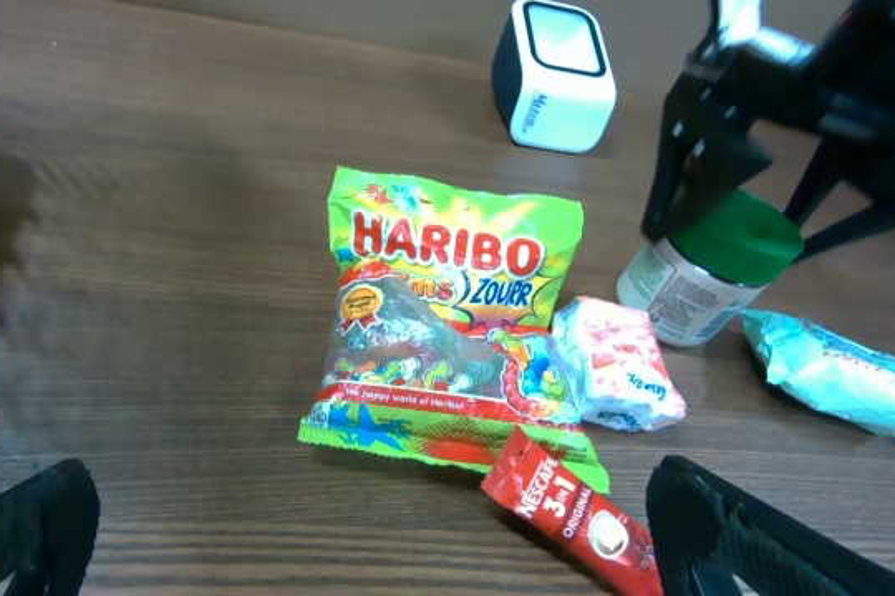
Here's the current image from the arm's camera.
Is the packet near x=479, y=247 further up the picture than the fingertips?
Yes.
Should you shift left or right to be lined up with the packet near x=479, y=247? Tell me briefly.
Easy: right.
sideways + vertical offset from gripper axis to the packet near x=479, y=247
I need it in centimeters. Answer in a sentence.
Move the gripper 5.6 centimetres right and 3.2 centimetres down.
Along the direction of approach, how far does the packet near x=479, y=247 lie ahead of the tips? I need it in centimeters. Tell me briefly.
20.5 centimetres from the fingertips.
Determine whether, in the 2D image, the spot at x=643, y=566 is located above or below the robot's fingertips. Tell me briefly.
The spot at x=643, y=566 appears below the robot's fingertips in the 2D image.
